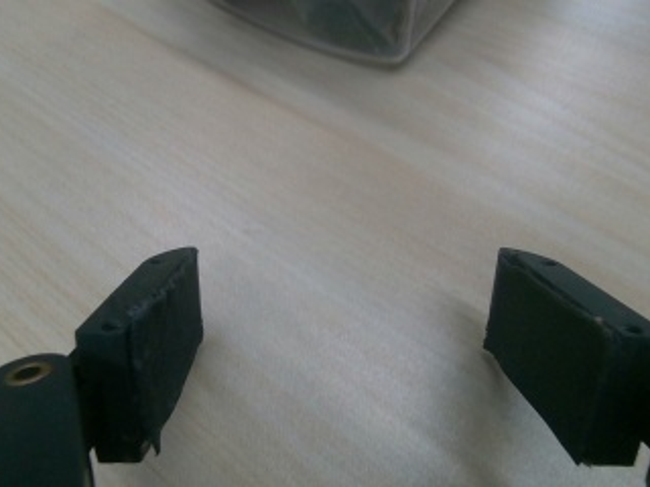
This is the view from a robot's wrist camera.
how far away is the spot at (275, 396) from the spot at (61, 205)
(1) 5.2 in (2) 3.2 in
2
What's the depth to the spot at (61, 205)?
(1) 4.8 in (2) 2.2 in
1
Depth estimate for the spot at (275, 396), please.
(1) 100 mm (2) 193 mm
1
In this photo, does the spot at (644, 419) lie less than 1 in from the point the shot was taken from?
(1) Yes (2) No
2
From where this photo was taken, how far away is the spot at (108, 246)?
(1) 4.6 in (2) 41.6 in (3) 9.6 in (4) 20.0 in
1
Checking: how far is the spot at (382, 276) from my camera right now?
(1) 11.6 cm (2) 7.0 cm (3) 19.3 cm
1
